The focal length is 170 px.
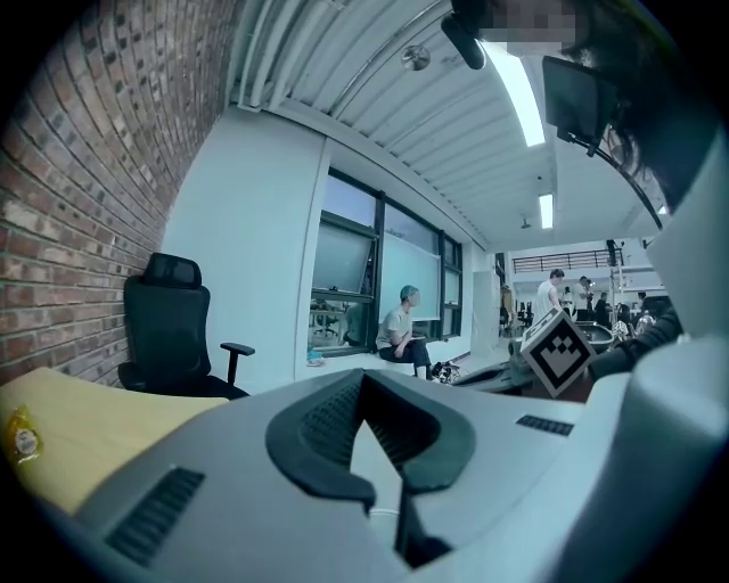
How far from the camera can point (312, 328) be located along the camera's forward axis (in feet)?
5.845

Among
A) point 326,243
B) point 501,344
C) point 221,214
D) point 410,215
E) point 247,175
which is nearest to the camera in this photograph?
point 221,214

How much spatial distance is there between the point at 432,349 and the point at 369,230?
2.099m

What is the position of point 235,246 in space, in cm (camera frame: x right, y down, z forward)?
(-90.3, -29.4, 104.5)

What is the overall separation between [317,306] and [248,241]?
96.1cm

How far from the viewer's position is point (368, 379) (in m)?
0.099

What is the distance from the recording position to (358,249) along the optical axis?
83.97 inches

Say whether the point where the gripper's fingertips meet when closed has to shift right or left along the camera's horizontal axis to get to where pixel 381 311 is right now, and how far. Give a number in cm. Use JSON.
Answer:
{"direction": "right", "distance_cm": 23.9}

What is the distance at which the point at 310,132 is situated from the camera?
1.383m

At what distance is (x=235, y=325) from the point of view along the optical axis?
1027 mm

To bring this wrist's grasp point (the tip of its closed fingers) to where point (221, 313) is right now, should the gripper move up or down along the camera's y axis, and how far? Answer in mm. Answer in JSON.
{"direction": "down", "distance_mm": 124}

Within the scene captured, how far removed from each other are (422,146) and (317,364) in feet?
9.006

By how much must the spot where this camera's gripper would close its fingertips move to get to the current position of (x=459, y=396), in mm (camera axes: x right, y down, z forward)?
(39, -1, -42)

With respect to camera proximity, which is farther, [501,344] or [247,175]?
[501,344]

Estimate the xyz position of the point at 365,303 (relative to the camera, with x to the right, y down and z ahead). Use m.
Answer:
(0.036, 0.197, 2.139)

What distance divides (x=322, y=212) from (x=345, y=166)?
29.57 inches

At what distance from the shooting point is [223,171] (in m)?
0.956

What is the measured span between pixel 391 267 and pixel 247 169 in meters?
2.003

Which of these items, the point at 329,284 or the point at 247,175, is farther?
the point at 329,284

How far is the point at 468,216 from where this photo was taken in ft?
10.354

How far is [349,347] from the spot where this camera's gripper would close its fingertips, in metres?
2.052

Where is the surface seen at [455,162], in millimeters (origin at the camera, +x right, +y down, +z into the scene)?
(1262, -1710, 1862)

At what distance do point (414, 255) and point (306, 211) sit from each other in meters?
1.933

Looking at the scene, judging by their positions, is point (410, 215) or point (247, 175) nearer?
point (247, 175)

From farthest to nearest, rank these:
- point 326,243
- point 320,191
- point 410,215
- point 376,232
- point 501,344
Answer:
point 501,344, point 410,215, point 376,232, point 326,243, point 320,191

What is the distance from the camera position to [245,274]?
1.087 meters

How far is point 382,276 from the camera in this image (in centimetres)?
227.7
